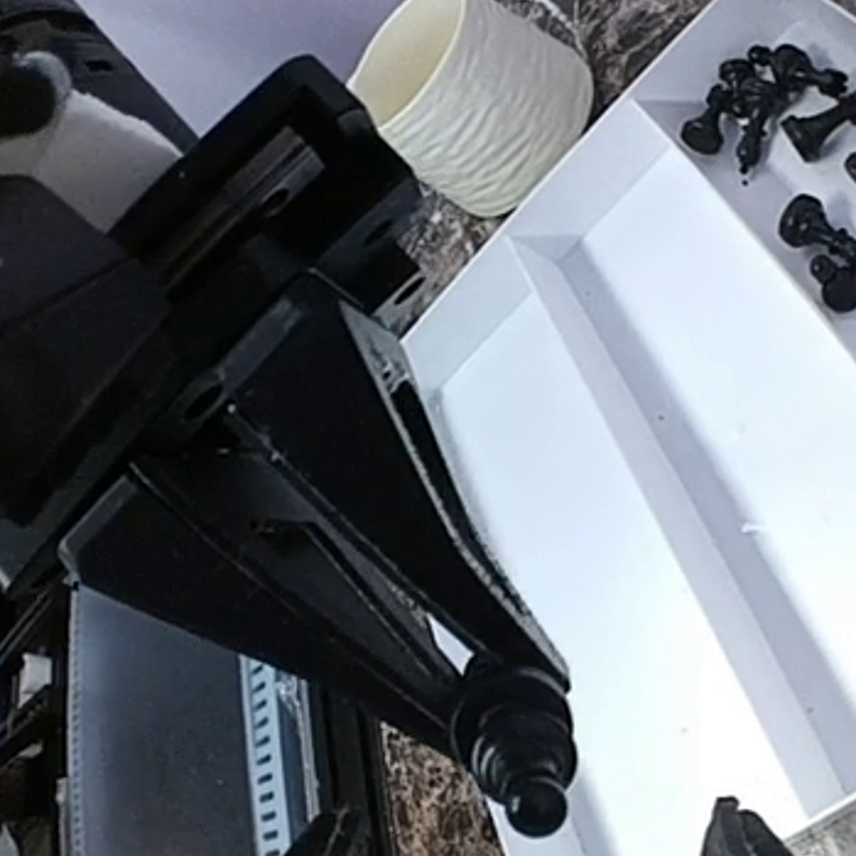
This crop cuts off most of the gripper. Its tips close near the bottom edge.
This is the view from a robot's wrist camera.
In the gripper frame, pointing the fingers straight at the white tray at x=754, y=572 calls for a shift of 7 centimetres to the right and 7 centimetres down.
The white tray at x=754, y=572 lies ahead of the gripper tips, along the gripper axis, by 16 centimetres.
